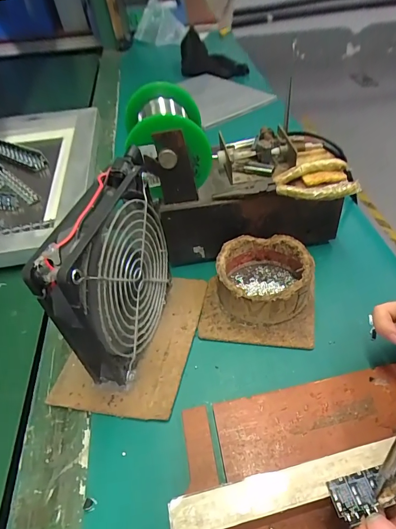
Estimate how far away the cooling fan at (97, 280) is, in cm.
26.4
